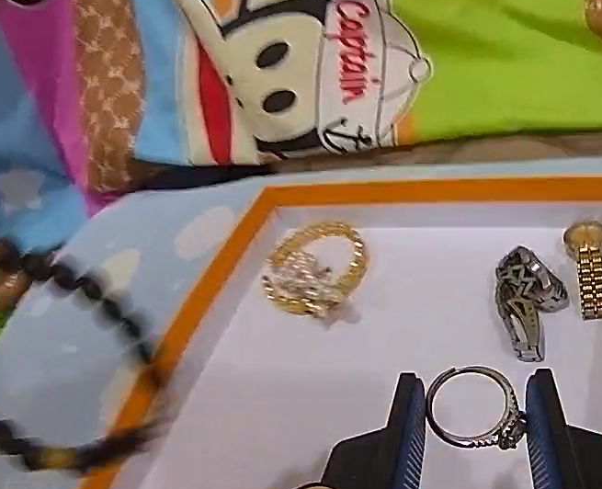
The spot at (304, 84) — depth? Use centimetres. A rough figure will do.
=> Estimated at 42 centimetres.
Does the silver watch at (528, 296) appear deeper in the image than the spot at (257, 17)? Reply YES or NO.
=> NO
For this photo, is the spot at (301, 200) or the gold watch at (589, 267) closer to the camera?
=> The gold watch at (589, 267) is nearer.
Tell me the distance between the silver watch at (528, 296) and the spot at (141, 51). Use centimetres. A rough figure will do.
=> Roughly 45 centimetres.
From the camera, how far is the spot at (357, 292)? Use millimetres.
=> Maybe 280 millimetres.
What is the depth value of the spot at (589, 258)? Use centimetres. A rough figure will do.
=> Approximately 22 centimetres.
